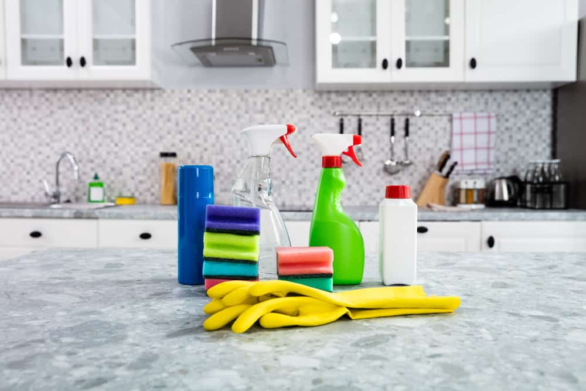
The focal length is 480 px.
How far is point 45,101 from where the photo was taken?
10.3ft

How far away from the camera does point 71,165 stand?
3160 millimetres

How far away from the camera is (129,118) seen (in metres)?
3.14

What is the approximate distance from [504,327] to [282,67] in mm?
2685

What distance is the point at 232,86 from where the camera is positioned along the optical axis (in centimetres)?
313

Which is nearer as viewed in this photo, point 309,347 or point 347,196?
point 309,347

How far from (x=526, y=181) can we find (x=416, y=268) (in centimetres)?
218

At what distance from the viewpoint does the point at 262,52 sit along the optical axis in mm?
2750

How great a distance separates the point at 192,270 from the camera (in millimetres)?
917

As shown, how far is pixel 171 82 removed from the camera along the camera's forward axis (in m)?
3.13

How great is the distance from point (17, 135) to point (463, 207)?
9.46ft

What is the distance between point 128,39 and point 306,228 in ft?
5.03

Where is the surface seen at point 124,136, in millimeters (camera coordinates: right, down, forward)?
(-1109, -386, 3145)

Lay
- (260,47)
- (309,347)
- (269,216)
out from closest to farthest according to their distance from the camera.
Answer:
1. (309,347)
2. (269,216)
3. (260,47)

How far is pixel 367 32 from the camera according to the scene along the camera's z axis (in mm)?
2779

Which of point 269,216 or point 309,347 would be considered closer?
point 309,347

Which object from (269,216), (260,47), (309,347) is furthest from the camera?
(260,47)

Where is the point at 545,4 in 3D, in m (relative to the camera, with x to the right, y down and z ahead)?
(1.44, -1.09, 2.73)

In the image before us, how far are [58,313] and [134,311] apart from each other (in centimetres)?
11

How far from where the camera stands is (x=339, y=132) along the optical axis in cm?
309

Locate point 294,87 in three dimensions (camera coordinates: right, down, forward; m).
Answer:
(0.01, -0.71, 3.12)

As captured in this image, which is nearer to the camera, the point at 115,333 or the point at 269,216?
the point at 115,333

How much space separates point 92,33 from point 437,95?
2148 mm
